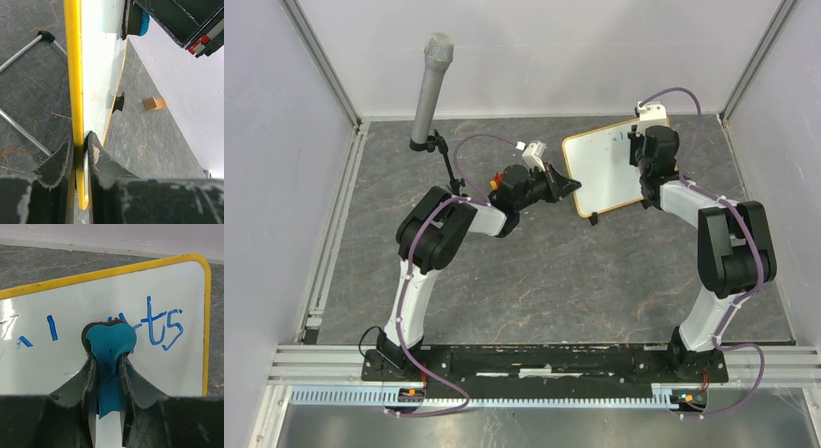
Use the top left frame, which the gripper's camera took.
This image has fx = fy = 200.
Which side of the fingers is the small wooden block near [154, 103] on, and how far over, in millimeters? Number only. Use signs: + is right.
162
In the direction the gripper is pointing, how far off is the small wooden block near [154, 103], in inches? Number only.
8.7
